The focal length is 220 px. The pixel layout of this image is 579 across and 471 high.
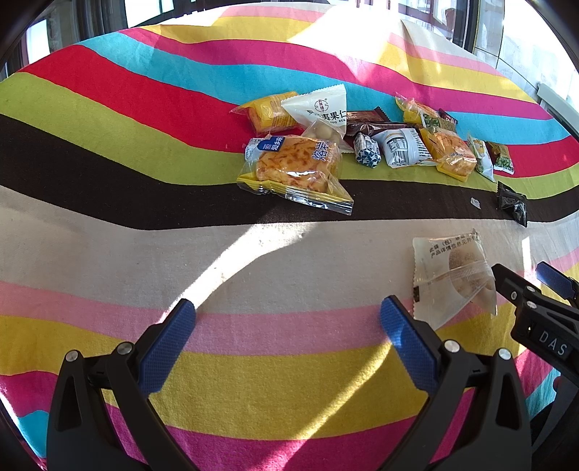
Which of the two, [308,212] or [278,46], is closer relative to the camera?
[308,212]

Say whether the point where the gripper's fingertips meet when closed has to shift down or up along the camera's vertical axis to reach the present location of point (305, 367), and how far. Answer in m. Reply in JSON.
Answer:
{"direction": "down", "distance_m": 0.028}

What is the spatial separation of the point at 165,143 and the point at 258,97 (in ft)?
0.40

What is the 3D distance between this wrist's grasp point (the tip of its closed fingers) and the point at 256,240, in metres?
0.04

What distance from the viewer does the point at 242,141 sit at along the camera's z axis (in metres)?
0.20

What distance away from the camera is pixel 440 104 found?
249mm

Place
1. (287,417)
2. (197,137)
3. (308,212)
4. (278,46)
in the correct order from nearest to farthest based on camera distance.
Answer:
1. (287,417)
2. (308,212)
3. (197,137)
4. (278,46)

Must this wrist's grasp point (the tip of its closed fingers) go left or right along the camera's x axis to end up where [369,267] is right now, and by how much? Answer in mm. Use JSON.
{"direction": "right", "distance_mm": 49}

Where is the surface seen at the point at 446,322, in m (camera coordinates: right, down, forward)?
(0.095, 0.051, 0.102)

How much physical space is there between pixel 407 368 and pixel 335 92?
21.7 centimetres

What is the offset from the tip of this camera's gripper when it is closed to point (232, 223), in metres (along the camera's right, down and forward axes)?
(-0.038, -0.045, 0.018)

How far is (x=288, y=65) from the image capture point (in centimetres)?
21.2

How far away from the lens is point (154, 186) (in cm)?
15.3

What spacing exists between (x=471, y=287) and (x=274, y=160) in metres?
0.14

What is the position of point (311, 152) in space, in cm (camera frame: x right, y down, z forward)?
(1.5, -5.5, 13.5)

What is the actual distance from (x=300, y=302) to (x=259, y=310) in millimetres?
22

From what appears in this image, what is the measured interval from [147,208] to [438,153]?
0.27 m

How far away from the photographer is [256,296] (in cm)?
11.8

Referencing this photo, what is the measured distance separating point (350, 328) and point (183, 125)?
0.21 m

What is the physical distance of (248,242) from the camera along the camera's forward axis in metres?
0.14

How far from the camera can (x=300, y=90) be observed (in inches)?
8.80

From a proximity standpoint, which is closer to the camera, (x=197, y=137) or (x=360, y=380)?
(x=360, y=380)

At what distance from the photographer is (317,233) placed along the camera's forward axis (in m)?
0.14

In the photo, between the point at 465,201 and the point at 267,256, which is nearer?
the point at 267,256

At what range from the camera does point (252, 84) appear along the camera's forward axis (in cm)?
21.2

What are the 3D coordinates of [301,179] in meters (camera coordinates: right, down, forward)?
(0.008, -0.037, 0.137)

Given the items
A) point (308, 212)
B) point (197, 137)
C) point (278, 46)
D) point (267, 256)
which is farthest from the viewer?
point (278, 46)
